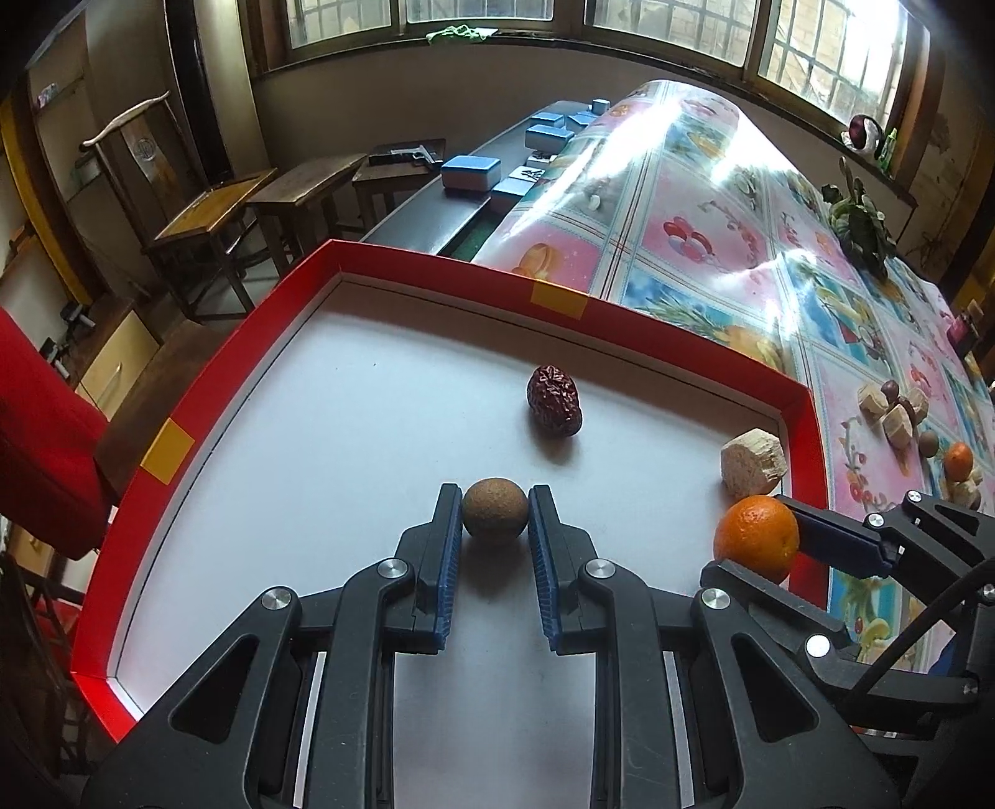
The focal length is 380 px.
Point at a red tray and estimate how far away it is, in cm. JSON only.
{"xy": [802, 429], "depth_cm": 13.9}
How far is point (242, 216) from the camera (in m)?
0.927
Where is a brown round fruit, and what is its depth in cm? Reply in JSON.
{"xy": [495, 511], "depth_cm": 10.9}
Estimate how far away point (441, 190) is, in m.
0.276
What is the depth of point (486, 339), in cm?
17.6
